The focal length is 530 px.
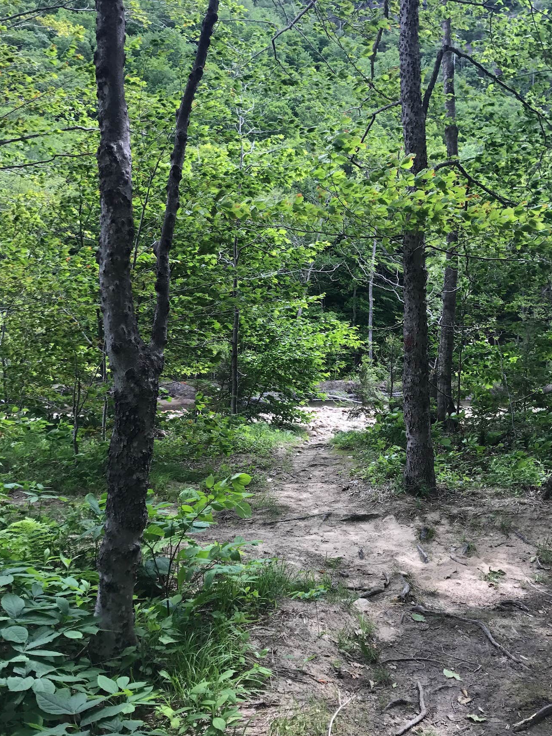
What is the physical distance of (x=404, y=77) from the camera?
6727 millimetres

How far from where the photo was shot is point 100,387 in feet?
22.4

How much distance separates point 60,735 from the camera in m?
1.94

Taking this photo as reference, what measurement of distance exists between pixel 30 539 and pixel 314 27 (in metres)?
6.24

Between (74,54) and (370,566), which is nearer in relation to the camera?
(370,566)

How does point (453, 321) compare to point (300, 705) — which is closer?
point (300, 705)

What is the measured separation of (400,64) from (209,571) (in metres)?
6.69

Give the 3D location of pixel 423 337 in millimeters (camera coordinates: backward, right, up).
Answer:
(-6924, 1930, 397)

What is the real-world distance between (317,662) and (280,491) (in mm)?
4561

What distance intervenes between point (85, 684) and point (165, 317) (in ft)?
6.03

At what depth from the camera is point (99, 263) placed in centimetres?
271

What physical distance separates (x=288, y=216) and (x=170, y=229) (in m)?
2.31

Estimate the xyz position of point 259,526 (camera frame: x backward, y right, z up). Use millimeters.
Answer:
(-6039, -178, -1796)

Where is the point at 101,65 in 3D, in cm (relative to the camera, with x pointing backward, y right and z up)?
(-274, -89, 154)

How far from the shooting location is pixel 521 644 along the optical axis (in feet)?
11.9

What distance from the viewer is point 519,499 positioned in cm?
643

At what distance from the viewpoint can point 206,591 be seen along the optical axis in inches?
132

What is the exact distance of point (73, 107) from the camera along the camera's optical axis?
24.8ft

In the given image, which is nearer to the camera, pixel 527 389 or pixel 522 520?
pixel 522 520

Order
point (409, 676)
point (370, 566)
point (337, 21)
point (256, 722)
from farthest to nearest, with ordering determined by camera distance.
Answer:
point (337, 21) → point (370, 566) → point (409, 676) → point (256, 722)

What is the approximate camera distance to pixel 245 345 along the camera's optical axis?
11855 mm

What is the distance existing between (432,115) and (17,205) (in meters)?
7.36

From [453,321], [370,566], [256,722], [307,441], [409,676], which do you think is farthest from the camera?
[307,441]
